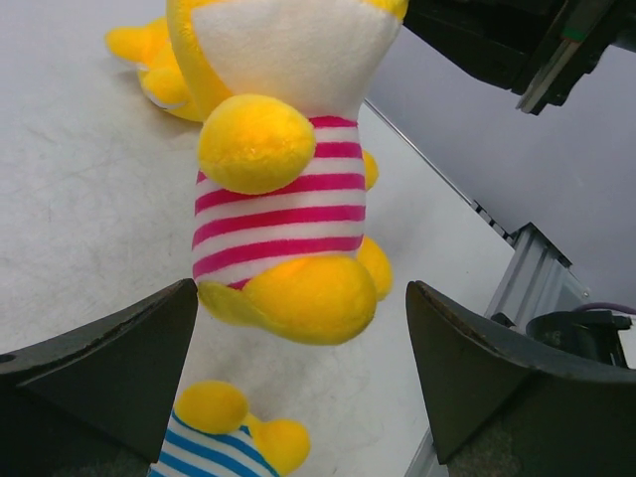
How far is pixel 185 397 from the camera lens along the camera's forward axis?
234 mm

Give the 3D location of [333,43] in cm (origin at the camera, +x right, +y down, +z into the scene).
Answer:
(0.5, -6.1, 11.9)

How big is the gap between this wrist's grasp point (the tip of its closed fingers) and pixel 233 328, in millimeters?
214

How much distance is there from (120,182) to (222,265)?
0.285 metres

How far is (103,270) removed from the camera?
12.62 inches

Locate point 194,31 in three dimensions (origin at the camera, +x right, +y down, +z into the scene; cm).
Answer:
(-3.6, -6.2, 11.3)

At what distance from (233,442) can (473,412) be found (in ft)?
0.631

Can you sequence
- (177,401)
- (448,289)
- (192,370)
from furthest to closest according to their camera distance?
(448,289) > (192,370) > (177,401)

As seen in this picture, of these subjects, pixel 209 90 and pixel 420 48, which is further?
pixel 420 48

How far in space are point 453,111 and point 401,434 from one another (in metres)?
0.463

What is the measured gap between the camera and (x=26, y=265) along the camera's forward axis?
11.73 inches

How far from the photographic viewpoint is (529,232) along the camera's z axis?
2.012ft

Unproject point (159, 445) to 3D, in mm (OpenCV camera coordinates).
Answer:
(-47, 60, 115)

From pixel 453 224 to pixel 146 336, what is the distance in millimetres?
504

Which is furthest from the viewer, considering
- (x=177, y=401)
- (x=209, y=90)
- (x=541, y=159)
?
(x=541, y=159)

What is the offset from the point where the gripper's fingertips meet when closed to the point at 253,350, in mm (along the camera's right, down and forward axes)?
(-49, 77, 193)

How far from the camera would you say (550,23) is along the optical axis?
0.124 metres

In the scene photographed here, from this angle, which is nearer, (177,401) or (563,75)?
(563,75)

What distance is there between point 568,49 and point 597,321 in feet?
0.901

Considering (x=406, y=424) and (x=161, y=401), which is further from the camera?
(x=406, y=424)

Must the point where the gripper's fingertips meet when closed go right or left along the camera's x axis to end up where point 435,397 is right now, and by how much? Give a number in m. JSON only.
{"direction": "right", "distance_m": 0.040}

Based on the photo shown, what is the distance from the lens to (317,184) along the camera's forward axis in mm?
128

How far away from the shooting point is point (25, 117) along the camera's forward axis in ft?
1.165

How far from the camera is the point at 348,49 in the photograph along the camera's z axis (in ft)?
0.399

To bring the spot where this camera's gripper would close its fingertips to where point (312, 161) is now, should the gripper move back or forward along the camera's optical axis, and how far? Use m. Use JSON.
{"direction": "back", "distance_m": 0.020}

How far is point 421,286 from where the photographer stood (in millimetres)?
134
